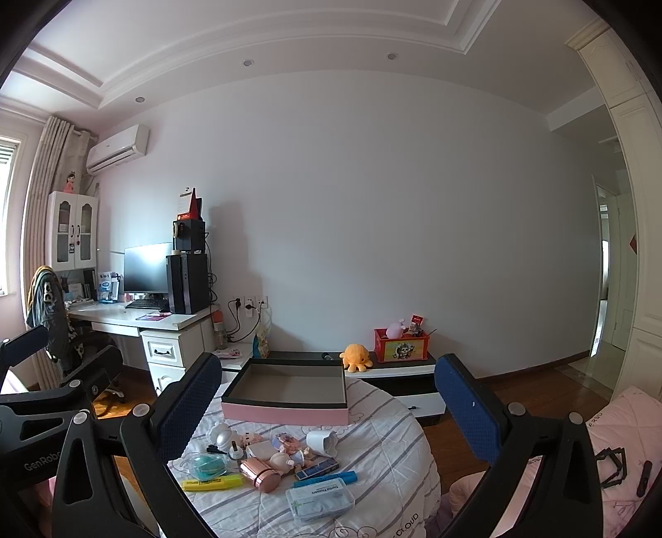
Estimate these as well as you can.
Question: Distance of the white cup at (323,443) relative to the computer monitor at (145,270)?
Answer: About 1814 mm

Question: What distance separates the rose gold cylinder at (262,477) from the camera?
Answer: About 295 mm

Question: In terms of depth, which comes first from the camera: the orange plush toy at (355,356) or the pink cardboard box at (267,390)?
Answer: The pink cardboard box

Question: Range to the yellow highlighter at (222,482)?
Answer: About 289 mm

